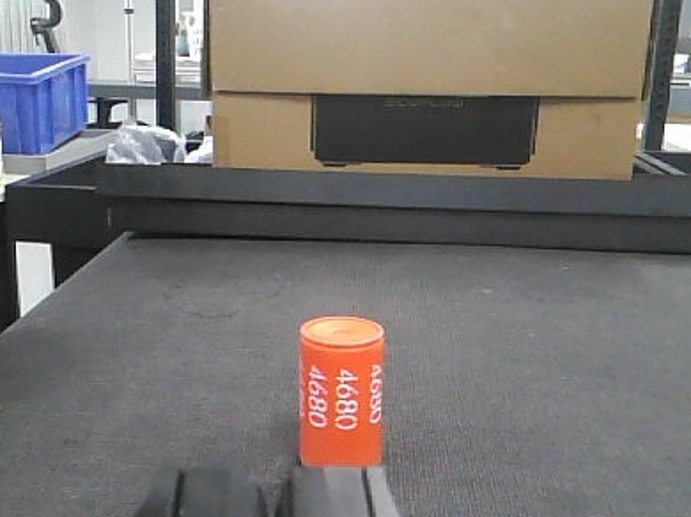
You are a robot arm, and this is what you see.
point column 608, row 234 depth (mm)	978
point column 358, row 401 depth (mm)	461
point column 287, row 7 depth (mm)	934
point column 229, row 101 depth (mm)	967
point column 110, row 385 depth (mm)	586
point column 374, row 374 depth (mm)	464
